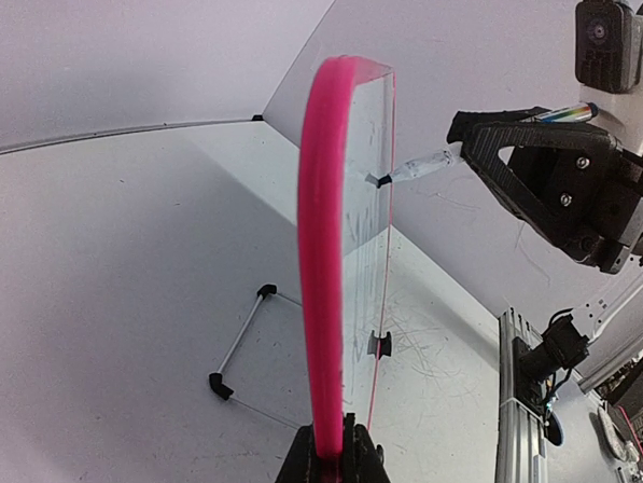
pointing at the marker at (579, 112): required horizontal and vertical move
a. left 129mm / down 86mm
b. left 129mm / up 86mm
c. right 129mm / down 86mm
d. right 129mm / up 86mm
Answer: d
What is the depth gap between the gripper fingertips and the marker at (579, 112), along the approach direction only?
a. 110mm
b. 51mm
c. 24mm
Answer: a
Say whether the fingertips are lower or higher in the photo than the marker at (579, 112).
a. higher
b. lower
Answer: b
